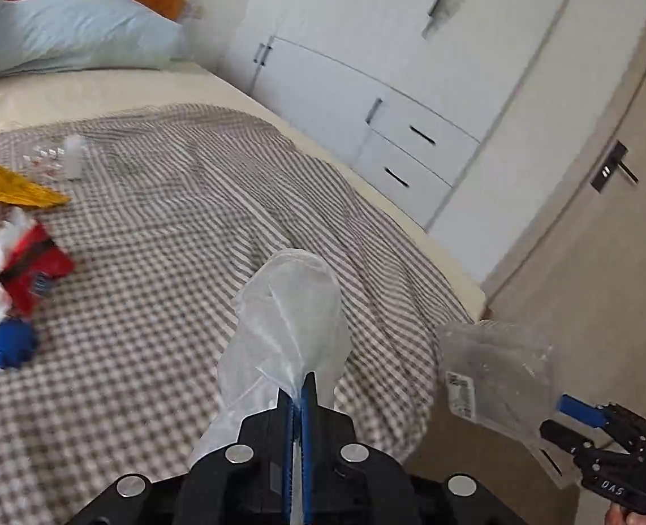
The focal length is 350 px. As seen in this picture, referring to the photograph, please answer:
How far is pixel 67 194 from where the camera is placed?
399 millimetres

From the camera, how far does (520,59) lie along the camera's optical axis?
944mm

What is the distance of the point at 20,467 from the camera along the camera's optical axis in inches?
5.37

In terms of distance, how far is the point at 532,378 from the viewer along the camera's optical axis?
0.750 ft

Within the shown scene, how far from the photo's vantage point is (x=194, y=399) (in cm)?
27.0

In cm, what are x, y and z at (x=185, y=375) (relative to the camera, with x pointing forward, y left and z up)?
(28.4, 12.3, -10.1)

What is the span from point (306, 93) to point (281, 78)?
0.221 meters

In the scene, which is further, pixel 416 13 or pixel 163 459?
pixel 416 13

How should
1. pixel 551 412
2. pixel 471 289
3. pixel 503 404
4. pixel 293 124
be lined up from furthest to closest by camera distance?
pixel 293 124 → pixel 471 289 → pixel 503 404 → pixel 551 412

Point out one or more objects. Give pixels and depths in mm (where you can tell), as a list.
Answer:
- yellow wrapper (0, 182)
- blister pack (45, 159): 365 mm
- beige door (639, 173)
- checked blanket (130, 400): 238 mm
- blue cap (11, 346): 200 mm
- thin clear plastic bag (288, 326)

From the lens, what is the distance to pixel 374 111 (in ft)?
4.513

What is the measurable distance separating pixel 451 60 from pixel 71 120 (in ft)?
4.069

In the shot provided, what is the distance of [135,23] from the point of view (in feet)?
2.933

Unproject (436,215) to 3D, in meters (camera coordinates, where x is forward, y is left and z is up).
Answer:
(1.296, -0.441, 0.188)

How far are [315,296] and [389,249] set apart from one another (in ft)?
1.720

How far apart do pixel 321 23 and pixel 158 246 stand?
158.6 centimetres

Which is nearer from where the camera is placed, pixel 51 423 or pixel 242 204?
pixel 51 423

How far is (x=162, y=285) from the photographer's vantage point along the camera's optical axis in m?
0.360
